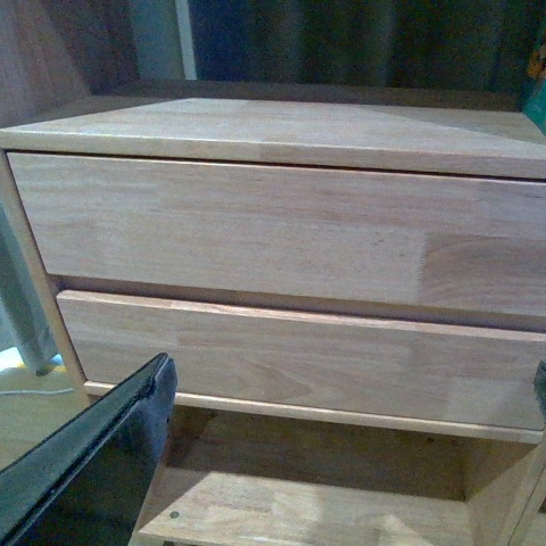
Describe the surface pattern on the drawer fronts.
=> The drawer fronts have a wood grain pattern with visible joined panels.
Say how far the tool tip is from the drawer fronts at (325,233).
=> around 31.0 cm
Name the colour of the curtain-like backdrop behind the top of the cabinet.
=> The backdrop is dark, mostly dark blue and dark green.
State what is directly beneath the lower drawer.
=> An open shelf compartment
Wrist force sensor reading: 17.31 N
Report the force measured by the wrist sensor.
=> The wrist force sensor reads 17.31 N.
